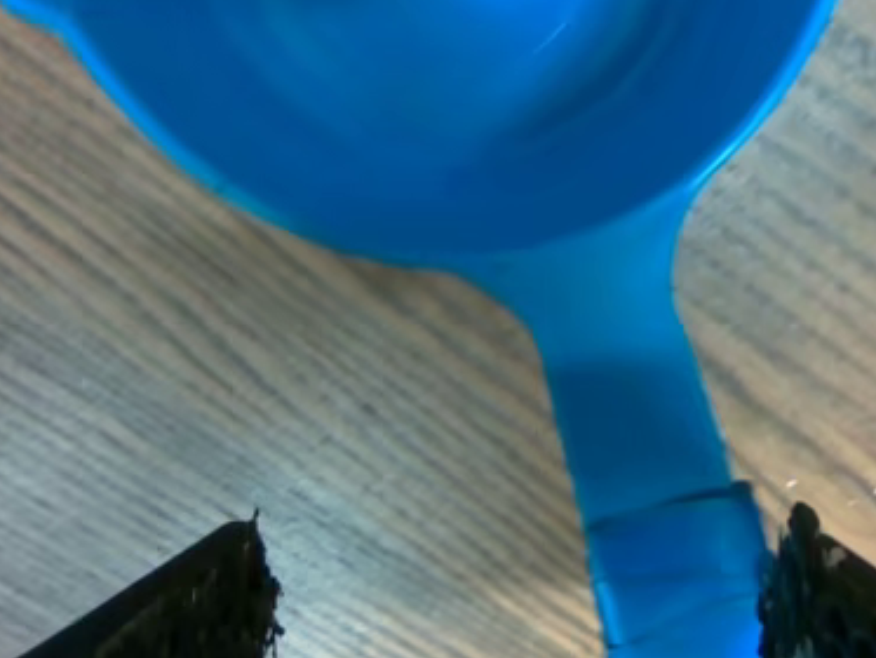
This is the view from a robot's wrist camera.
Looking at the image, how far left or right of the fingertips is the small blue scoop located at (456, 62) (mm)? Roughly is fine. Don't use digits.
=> left by twelve millimetres
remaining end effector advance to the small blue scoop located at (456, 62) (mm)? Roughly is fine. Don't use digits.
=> fifty-eight millimetres
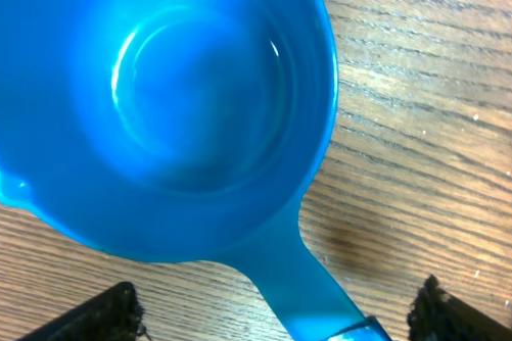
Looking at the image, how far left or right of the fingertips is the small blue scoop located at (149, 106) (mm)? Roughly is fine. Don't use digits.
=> left by forty-seven millimetres
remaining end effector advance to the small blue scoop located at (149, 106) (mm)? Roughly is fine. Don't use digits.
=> forty-eight millimetres
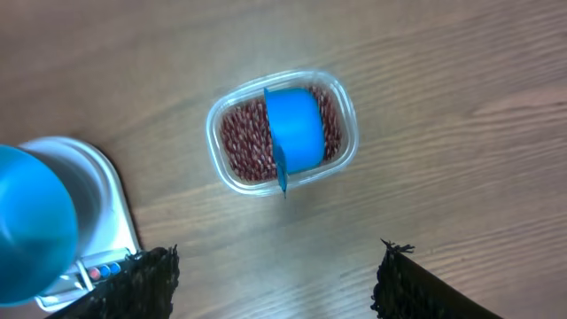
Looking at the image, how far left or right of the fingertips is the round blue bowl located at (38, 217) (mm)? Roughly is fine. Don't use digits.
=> left by three hundred five millimetres
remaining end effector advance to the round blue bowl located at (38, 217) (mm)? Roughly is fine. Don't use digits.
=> two hundred nineteen millimetres
